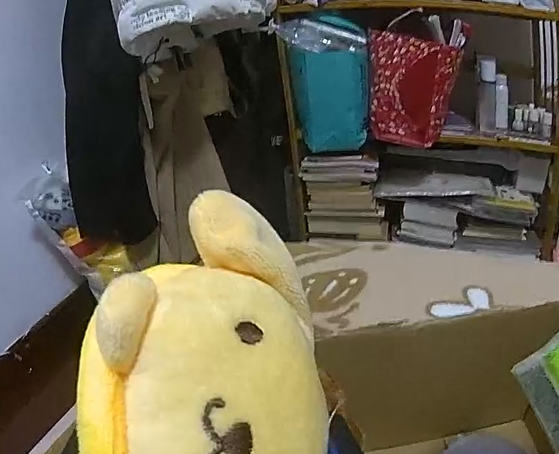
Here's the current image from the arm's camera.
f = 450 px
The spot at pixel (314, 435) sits 9.1 cm from the camera.
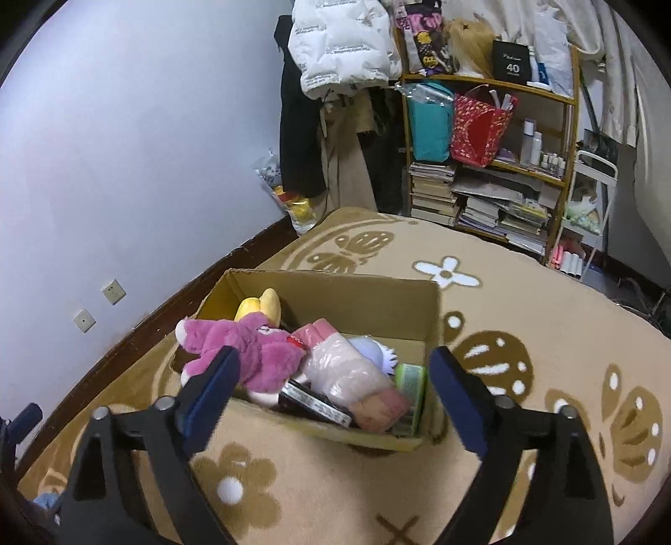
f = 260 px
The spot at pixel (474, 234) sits 101.6 cm from the camera.
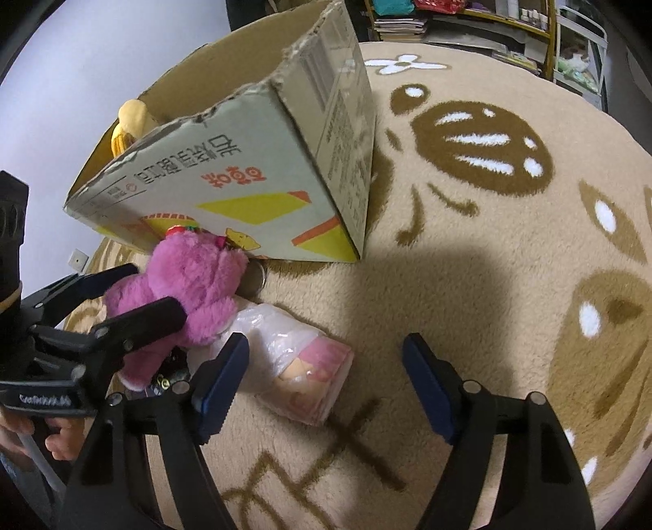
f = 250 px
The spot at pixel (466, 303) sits 11.3 cm from the camera.
